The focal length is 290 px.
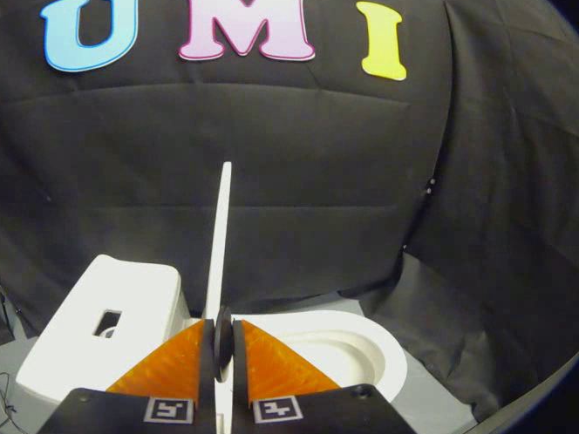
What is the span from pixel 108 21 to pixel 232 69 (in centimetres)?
37.8

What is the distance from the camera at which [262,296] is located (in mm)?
1009

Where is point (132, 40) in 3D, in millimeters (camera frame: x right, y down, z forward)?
(-359, -513, 501)

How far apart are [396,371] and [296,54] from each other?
2.893 feet

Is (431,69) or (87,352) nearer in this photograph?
(87,352)

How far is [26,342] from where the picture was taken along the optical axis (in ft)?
2.307

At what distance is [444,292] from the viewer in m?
0.977

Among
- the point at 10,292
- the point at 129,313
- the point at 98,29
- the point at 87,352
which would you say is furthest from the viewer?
the point at 10,292

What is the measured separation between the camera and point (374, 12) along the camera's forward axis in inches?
24.35

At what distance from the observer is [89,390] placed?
0.057 meters

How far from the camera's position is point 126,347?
30.9 cm

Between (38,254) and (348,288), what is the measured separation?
4.133 feet

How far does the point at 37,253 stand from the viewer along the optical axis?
2.262 feet

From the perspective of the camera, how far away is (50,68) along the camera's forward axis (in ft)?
1.478

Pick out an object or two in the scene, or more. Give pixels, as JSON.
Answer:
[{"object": "toilet bowl", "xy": [357, 349]}, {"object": "floor", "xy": [427, 406]}]

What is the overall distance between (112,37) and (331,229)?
0.914 metres

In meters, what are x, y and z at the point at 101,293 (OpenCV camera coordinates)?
(-0.305, 0.153, 0.387)

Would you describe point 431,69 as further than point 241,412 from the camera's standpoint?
Yes
